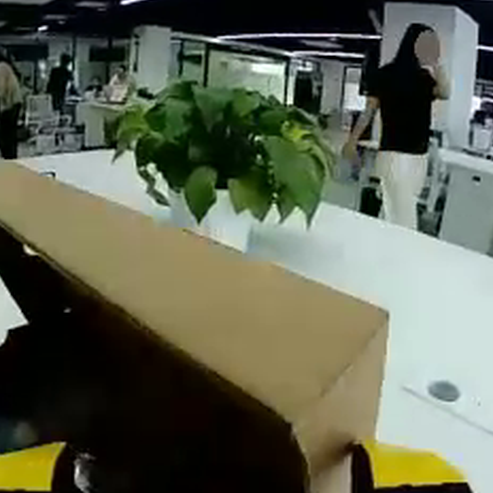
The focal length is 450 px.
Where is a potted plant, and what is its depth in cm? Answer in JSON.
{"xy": [234, 154], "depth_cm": 64.6}
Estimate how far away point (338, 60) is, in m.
5.639
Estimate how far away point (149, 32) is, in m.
5.810
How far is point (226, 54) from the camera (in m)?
5.852
